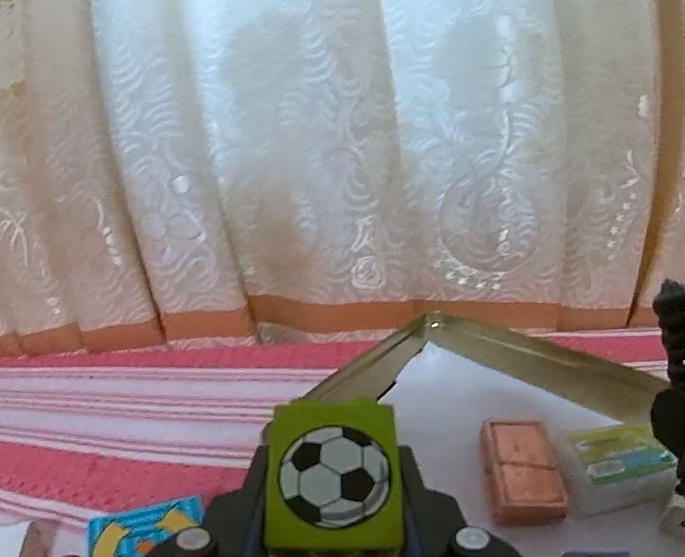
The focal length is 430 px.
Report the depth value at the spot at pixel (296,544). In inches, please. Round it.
Depth: 3 inches.
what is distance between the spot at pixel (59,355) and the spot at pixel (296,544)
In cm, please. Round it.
About 43 centimeters, straight-line.
